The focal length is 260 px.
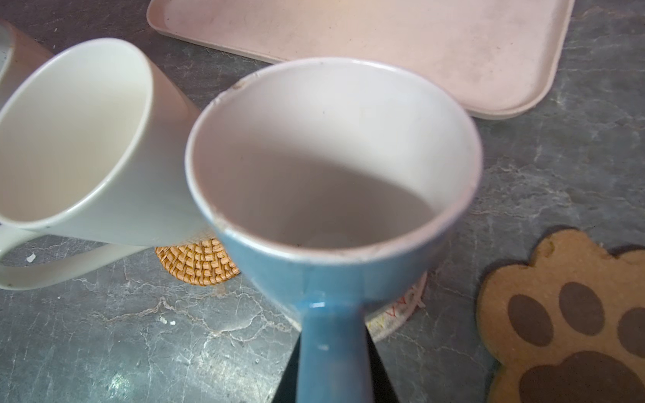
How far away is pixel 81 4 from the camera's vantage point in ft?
1.105

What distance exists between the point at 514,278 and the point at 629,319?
53 mm

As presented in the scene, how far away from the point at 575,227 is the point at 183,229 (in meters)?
0.223

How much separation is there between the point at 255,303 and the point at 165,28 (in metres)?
0.288

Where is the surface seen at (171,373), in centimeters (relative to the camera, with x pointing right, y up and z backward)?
(-10.1, -10.9, -18.1)

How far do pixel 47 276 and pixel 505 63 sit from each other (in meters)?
0.305

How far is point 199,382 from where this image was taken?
0.574 feet

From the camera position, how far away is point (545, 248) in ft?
0.486

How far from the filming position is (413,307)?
15.6 centimetres

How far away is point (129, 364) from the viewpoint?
189mm

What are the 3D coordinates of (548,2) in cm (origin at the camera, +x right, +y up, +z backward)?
(17.4, 14.3, -18.9)

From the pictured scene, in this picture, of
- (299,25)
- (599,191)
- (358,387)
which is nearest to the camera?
(358,387)

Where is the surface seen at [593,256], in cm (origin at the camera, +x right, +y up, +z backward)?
(15.0, -2.8, -14.0)

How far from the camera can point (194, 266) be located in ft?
0.634

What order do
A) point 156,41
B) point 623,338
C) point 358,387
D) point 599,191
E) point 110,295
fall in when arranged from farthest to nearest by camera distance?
point 156,41 → point 110,295 → point 599,191 → point 623,338 → point 358,387

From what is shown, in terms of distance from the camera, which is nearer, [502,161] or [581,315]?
[581,315]

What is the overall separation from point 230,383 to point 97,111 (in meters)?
0.167

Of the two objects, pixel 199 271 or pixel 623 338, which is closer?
pixel 623 338

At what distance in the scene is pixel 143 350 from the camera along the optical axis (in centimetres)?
19.0

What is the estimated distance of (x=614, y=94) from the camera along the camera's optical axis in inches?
6.47

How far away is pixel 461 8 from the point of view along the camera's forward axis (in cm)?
20.5

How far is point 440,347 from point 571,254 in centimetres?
8.8

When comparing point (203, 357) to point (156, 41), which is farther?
point (156, 41)
